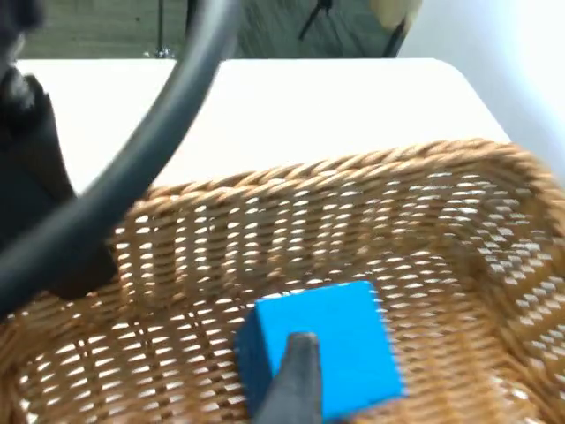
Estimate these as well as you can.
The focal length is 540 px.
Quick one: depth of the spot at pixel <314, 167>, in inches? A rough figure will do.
~12 inches.

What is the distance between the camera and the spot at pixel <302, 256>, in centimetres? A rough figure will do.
~37 centimetres.

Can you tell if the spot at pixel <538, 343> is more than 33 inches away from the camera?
Nope.

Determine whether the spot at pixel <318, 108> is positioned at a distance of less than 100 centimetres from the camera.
Yep.

